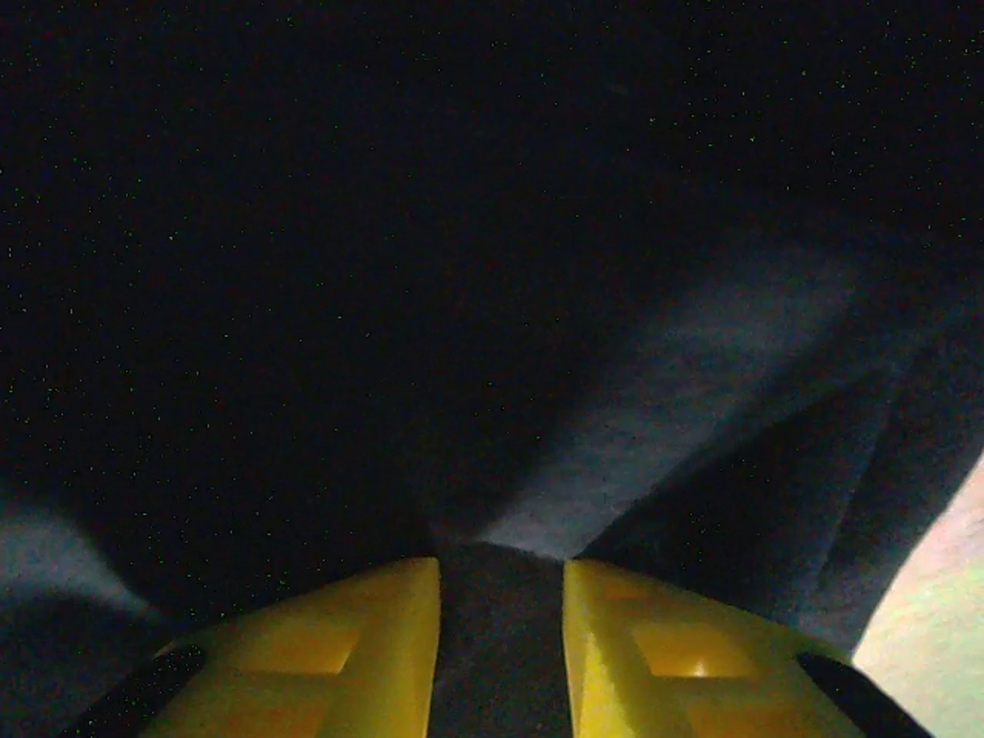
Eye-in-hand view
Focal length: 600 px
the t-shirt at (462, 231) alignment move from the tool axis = 0 centimeters left and 6 centimeters up
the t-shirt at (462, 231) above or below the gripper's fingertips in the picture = above
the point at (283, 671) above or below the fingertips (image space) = below
